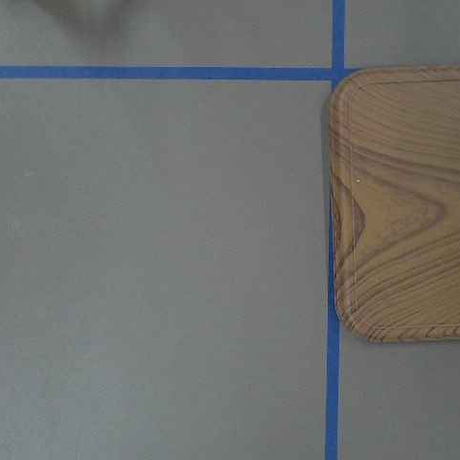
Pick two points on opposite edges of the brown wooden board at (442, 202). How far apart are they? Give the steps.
Actual size: about 21.2 cm
Opposite edges: (440, 67), (444, 337)
Size in the image = sqrt((444 - 440)^2 + (337 - 67)^2) = 270 px
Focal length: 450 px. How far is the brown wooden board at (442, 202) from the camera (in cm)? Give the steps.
Distance = focal length * actual size / size in the image = 450 * 21.2 / 270 = 35.3 cm
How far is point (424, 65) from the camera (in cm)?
35.9
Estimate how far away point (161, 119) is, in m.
0.36
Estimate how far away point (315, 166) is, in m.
0.36
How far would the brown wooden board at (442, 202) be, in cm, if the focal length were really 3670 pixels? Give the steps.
Distance = focal length * actual size / size in the image = 3670 * 21.2 / 270 = 288.2 cm
